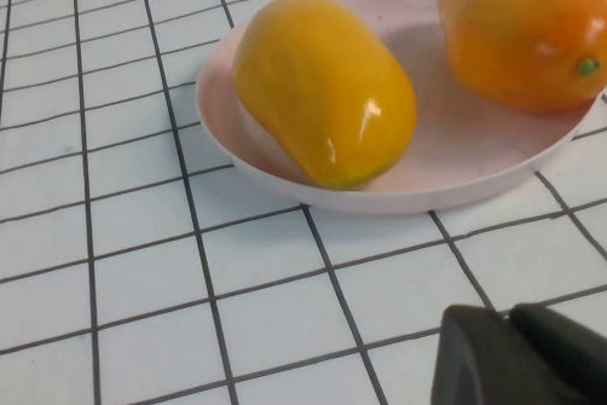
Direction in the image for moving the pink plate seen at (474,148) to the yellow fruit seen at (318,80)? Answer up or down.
Up.
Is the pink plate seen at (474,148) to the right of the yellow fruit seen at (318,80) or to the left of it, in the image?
Right.
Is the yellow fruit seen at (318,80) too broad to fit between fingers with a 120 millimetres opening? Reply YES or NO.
NO.
